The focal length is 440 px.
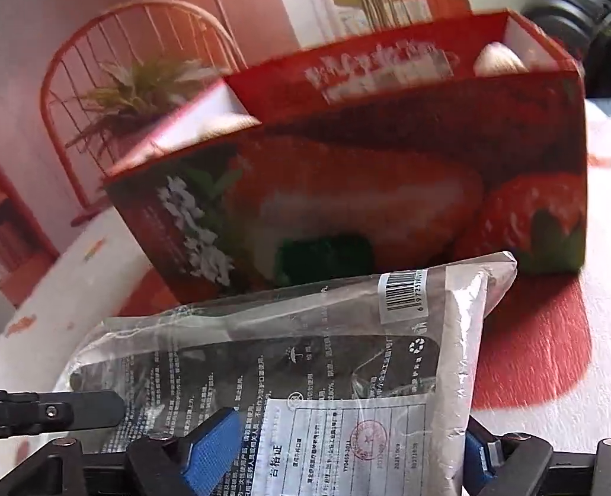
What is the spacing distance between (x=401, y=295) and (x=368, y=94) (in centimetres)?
11.4

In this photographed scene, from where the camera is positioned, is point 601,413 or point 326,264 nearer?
point 601,413

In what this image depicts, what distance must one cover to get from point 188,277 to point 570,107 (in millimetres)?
278

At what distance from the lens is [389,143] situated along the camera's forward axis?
22.3cm

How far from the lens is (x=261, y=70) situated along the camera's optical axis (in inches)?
17.49

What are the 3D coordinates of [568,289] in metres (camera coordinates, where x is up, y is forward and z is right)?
(-0.020, 0.229, 0.155)

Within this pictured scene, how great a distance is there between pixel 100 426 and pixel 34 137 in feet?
2.607

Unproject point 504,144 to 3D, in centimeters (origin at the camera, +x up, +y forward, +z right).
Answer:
(5.5, 20.3, 9.8)

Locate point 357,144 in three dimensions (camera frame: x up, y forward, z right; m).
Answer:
(0.055, 0.227, 0.026)

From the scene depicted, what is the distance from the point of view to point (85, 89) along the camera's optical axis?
751 mm

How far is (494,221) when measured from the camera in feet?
0.759

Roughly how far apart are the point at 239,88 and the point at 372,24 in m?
0.485

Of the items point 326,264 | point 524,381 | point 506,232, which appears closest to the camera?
point 524,381

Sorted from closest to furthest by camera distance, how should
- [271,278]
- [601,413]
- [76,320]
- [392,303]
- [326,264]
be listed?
[392,303] → [601,413] → [326,264] → [271,278] → [76,320]

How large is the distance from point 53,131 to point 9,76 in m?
0.159

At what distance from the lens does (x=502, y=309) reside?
0.780 feet

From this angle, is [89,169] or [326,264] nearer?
[326,264]

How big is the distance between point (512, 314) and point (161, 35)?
0.781 metres

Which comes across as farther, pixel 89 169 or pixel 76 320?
pixel 89 169

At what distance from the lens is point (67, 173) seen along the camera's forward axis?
2.695 feet

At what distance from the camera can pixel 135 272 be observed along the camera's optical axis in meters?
0.453

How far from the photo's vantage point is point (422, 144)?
0.218 m

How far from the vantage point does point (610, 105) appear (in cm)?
41.0
